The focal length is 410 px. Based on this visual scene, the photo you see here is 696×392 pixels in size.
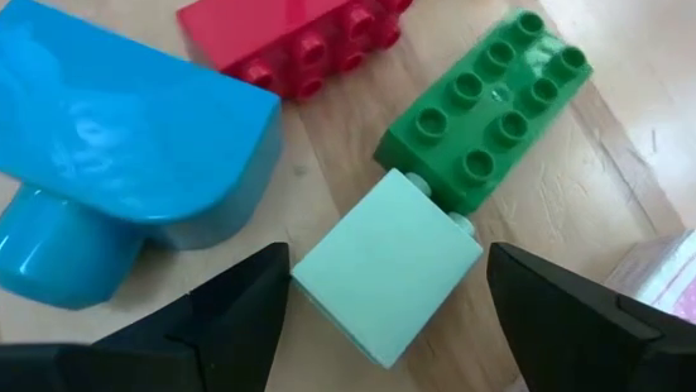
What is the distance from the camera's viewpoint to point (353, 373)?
10.2 centimetres

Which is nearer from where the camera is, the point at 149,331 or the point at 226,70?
the point at 149,331

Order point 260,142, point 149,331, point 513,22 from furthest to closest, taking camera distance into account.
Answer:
point 513,22 > point 260,142 > point 149,331

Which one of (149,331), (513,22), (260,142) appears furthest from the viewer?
(513,22)

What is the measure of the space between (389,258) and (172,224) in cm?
4.6

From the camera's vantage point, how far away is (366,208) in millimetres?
96

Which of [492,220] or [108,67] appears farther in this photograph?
[492,220]

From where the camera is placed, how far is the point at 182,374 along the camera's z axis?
0.176ft

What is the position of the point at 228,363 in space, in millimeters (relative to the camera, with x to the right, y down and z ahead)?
(-20, 28, 68)

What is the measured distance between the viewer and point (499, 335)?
11.0 cm

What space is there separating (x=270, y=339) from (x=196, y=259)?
0.097ft

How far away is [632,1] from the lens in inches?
5.95

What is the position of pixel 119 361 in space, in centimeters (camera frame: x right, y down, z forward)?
(-2.3, 1.7, 4.2)

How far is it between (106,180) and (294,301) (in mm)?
52

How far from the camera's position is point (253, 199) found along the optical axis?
0.328 ft

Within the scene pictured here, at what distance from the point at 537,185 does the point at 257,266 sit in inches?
3.43

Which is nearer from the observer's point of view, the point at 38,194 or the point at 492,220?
the point at 38,194

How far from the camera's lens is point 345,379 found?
10.1 centimetres

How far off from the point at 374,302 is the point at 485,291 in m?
0.04

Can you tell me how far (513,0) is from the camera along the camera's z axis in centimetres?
14.2

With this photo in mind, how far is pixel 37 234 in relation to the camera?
2.94 inches

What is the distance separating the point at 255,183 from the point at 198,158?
19 millimetres

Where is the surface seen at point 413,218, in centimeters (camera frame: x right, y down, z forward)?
(1.6, 0.5, 9.7)
